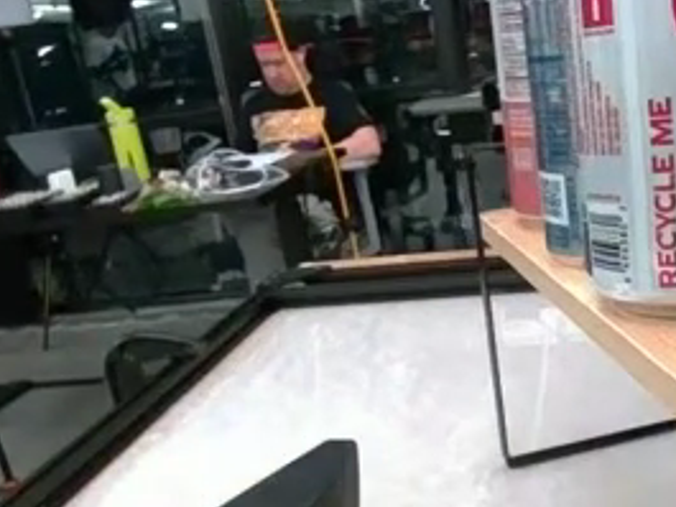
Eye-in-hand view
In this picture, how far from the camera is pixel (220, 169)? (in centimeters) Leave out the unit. 250.0
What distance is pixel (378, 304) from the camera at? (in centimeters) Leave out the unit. 79.7
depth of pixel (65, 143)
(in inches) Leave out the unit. 108.3
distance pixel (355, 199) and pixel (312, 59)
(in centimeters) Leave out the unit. 64.1
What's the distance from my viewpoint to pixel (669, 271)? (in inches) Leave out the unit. 9.0
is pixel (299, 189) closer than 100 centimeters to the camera no
